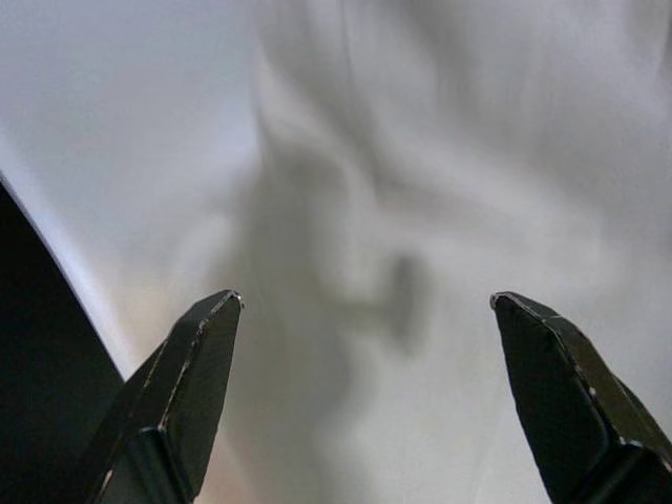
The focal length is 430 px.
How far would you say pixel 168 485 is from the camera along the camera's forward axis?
0.07 meters

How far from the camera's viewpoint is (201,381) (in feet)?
0.27

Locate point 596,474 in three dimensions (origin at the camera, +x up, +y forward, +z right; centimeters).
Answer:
(-3.5, 6.8, 4.2)

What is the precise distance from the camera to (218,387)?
3.66 inches

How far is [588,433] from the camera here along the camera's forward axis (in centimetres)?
7.1

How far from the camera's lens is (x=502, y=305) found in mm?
107

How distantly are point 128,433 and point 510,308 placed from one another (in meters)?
0.08

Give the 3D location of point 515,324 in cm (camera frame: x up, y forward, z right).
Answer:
(-1.7, 9.9, 4.1)

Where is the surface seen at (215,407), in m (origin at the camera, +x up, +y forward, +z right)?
(-0.033, 0.091, -0.026)

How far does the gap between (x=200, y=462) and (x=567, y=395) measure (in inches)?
2.70

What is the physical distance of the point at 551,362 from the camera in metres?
0.08

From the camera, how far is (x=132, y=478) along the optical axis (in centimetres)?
6.4

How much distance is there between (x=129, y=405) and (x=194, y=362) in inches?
0.50

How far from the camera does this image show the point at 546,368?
0.08 metres

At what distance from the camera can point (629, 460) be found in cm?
6.5
